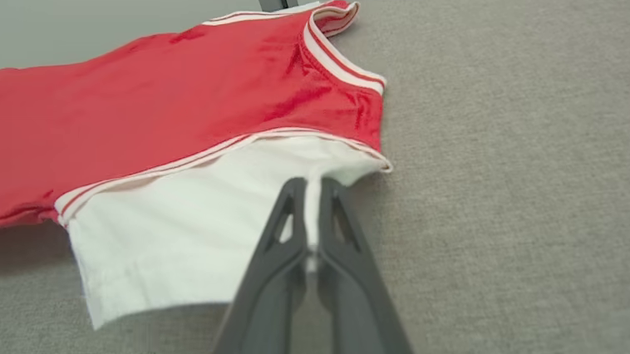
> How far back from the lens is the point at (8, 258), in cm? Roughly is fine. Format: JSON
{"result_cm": 24}
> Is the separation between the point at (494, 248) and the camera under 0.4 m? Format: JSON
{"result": true}
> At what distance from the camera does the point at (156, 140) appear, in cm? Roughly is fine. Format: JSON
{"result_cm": 25}
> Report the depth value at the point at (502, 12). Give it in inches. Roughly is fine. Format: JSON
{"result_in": 12}
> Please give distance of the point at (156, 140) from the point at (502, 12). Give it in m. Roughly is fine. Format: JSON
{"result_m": 0.27}
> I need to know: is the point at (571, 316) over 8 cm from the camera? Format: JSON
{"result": true}
